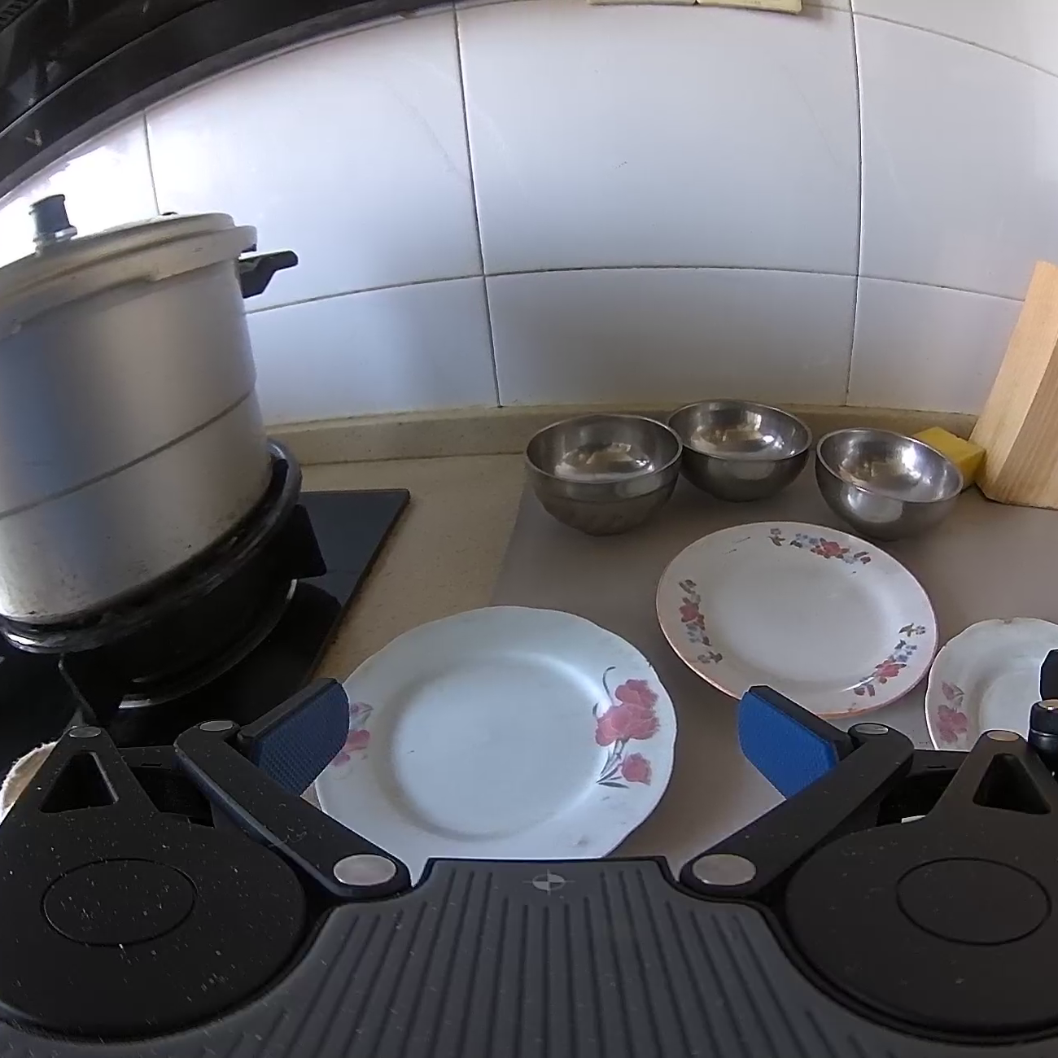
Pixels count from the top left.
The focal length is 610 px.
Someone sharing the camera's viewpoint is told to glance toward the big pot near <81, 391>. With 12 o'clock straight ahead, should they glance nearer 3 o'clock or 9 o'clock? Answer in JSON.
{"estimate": "9 o'clock"}
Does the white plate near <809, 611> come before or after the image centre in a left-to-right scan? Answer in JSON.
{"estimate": "after"}
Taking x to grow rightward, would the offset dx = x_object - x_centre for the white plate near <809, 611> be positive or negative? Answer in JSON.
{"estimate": "positive"}
